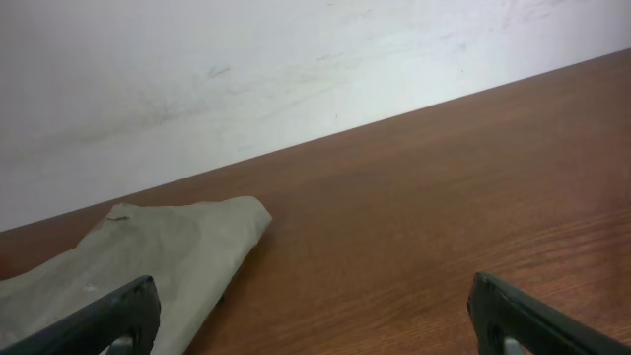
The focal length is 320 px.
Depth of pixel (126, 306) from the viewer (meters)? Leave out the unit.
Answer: 0.079
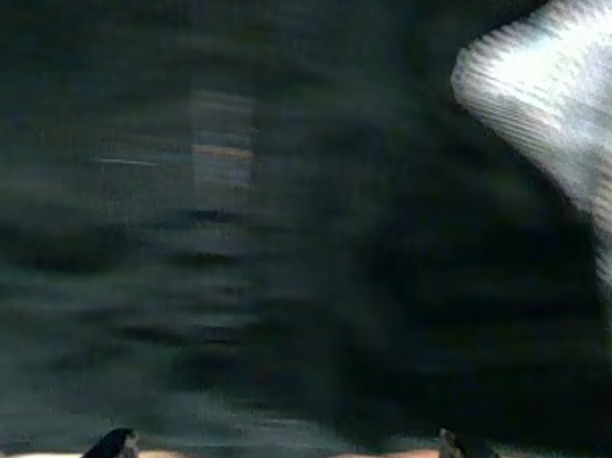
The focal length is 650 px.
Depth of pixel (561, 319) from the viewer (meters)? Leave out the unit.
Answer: 0.252
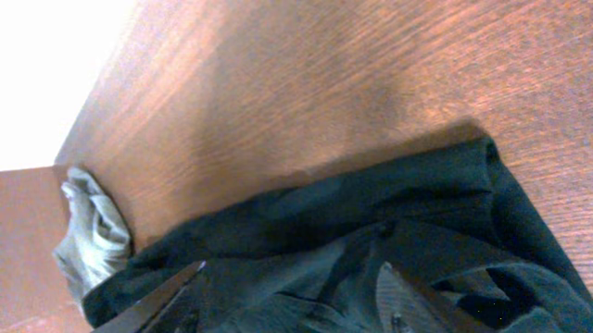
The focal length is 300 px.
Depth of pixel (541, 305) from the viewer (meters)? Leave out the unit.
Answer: 0.133
